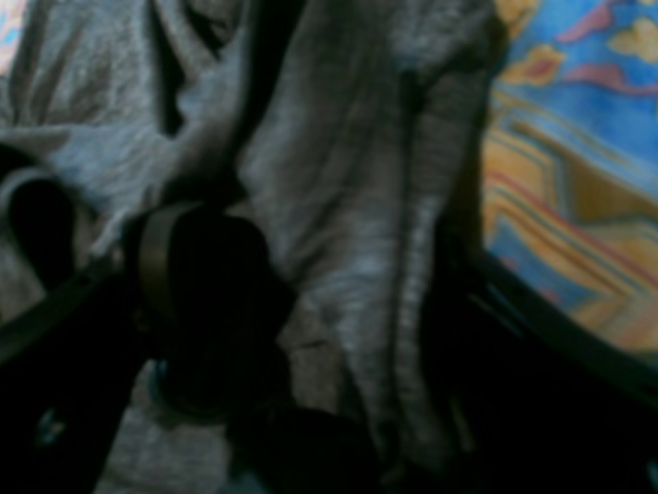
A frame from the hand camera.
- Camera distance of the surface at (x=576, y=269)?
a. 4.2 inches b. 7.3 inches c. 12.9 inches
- a
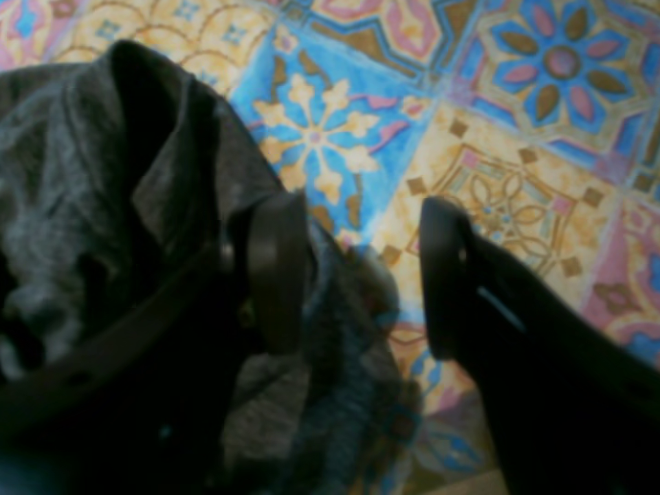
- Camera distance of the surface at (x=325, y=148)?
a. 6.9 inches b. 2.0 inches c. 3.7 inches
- a
